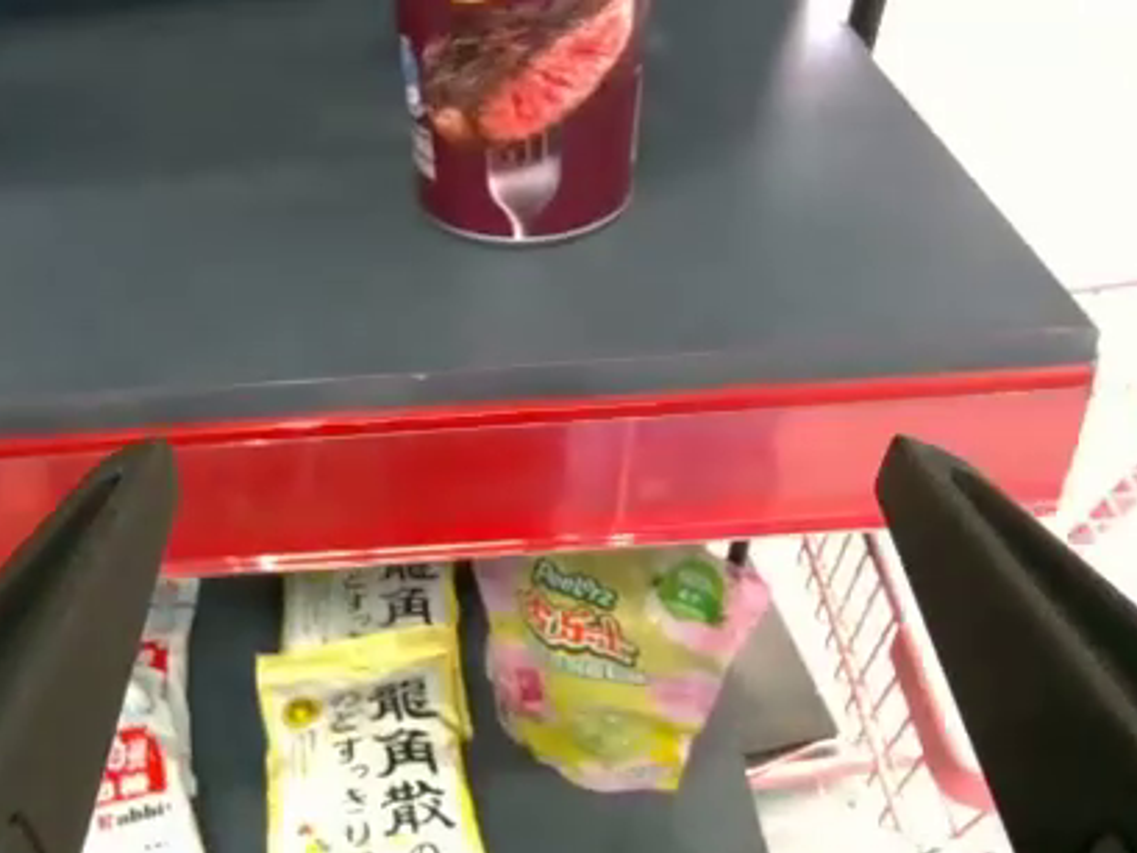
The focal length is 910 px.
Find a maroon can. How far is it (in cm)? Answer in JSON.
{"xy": [521, 68], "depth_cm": 26.4}
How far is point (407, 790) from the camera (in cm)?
55.8
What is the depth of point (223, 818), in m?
0.57
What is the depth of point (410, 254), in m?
0.30
